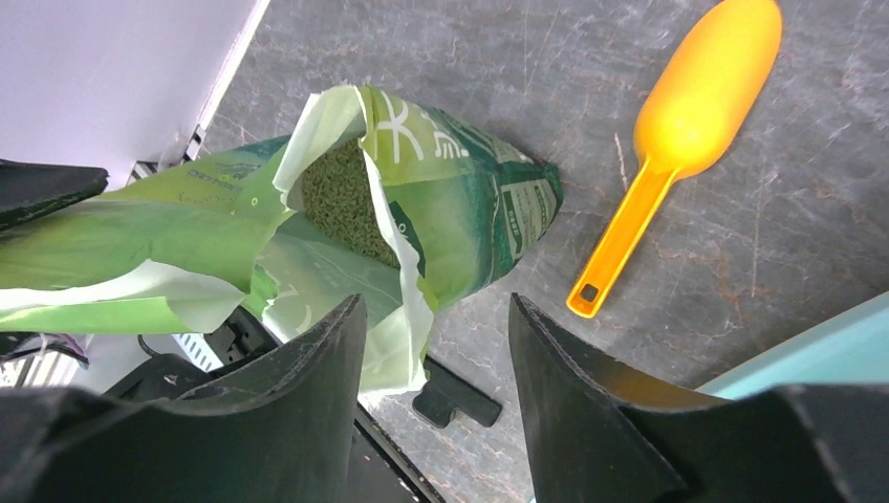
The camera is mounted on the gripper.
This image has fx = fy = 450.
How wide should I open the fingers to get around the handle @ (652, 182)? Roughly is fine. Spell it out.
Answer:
Two centimetres.
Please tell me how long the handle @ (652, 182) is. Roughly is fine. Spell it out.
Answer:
Eleven centimetres.
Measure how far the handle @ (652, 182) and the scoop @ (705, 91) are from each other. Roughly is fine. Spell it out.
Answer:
Six centimetres.
